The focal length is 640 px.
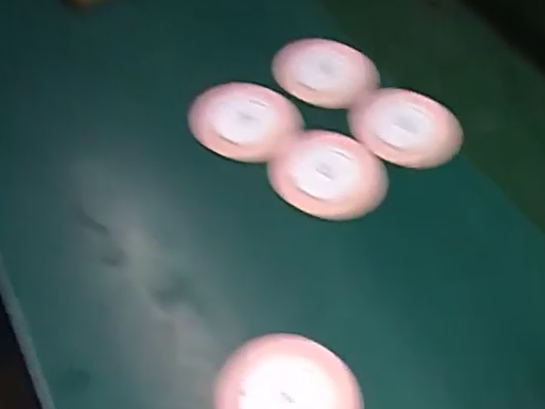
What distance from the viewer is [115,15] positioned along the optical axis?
799 mm

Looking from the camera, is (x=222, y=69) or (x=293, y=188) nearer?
(x=293, y=188)

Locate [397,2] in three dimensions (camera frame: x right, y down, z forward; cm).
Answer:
(19.5, -31.4, 99.8)

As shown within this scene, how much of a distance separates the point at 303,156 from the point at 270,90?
0.315ft

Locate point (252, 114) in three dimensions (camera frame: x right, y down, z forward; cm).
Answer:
(-2.1, -9.4, 67.1)

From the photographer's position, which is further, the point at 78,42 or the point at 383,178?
the point at 78,42

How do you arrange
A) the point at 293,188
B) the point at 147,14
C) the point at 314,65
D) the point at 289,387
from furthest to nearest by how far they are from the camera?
the point at 147,14 → the point at 314,65 → the point at 293,188 → the point at 289,387

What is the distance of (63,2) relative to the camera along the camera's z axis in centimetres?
78.6

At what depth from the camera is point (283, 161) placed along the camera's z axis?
0.629 m

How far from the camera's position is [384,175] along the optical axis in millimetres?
627

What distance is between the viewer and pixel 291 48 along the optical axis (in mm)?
734

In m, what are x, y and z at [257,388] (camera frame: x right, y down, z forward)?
(-0.011, 0.141, 0.494)

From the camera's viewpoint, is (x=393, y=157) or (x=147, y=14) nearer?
(x=393, y=157)

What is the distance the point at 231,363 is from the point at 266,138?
0.247 m

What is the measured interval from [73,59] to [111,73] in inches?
1.86

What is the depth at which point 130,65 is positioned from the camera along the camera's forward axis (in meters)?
0.797

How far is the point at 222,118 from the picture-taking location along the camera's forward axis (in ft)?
2.164

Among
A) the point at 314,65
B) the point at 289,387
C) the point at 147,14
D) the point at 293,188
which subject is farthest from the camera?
the point at 147,14

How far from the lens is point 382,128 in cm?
64.4

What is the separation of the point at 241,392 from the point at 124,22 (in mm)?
503

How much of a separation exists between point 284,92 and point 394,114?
4.76 inches

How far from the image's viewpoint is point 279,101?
2.233ft

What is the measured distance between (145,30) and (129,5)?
0.039 m
